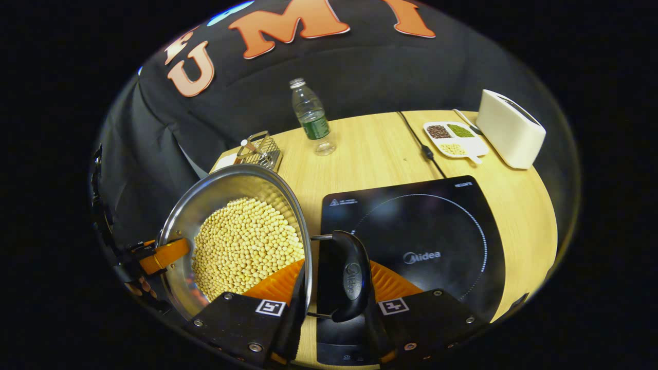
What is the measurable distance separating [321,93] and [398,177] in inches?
14.53

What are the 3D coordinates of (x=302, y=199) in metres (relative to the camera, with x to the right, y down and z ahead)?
(-0.057, 0.024, 0.328)

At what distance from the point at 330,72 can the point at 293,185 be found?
1.236 feet

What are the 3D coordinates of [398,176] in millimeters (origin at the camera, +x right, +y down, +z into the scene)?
(131, -28, 298)

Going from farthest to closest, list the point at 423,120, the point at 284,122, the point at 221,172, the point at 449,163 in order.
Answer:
the point at 284,122
the point at 423,120
the point at 449,163
the point at 221,172

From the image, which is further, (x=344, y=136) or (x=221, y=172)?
(x=344, y=136)

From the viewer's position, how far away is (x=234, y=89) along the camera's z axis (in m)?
0.375

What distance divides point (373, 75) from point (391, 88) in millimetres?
72

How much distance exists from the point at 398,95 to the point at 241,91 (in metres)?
0.504

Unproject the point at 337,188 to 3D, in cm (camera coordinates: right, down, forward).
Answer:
(1.5, -0.1, 31.9)

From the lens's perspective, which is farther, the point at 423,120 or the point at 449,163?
the point at 423,120

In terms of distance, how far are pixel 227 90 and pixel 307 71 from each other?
0.281 metres

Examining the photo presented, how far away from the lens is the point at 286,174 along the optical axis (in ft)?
1.285

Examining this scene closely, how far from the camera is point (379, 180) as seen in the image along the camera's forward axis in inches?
11.99

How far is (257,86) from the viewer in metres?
0.380

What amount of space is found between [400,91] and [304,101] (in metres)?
0.321

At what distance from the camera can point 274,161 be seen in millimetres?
424

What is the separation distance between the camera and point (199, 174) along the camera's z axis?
34.13 inches

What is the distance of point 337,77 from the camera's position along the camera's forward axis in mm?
372

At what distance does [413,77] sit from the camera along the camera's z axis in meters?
0.339

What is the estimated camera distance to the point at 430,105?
420 millimetres

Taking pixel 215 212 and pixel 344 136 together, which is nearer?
pixel 215 212

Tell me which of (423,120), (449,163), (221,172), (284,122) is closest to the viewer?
(221,172)
